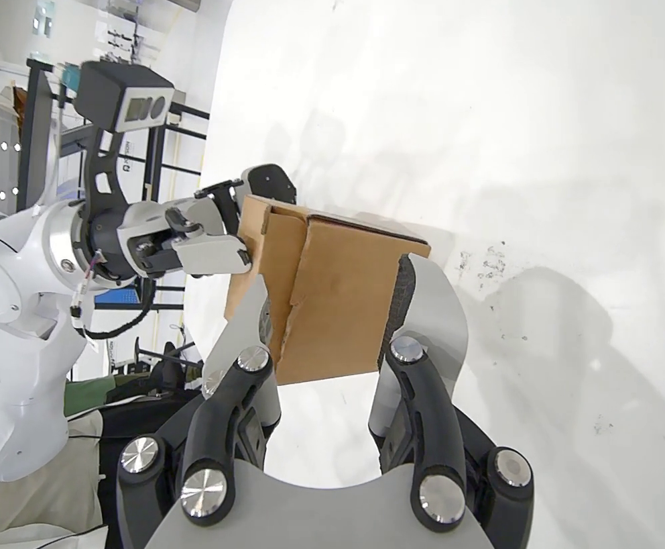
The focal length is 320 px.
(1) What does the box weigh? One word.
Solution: Unknown
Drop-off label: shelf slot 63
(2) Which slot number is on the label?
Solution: The label says slot 63.
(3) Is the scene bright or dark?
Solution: The scene is brightly lit.
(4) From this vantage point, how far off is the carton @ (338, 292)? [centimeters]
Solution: 17 centimetres.
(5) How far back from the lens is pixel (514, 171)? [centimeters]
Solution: 14 centimetres.
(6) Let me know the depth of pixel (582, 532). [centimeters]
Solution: 11 centimetres.
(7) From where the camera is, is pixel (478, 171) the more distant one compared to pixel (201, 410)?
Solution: Yes.
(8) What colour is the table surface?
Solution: The table surface is white.
